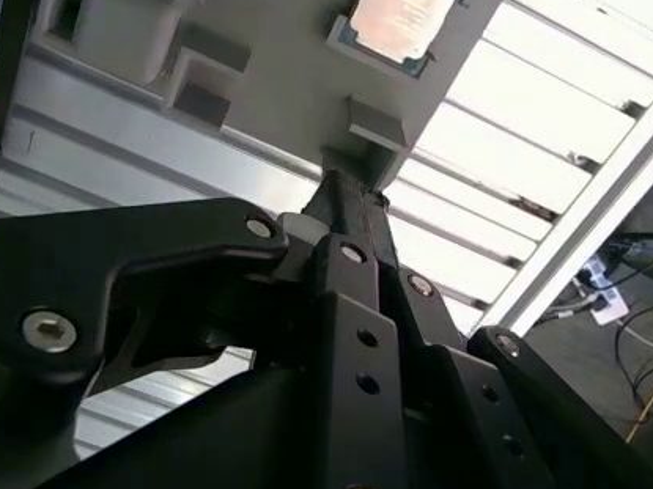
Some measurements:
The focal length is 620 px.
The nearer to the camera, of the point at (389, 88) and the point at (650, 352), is the point at (389, 88).
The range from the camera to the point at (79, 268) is 8.1 centimeters.
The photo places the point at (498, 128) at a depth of 37.1 centimeters.
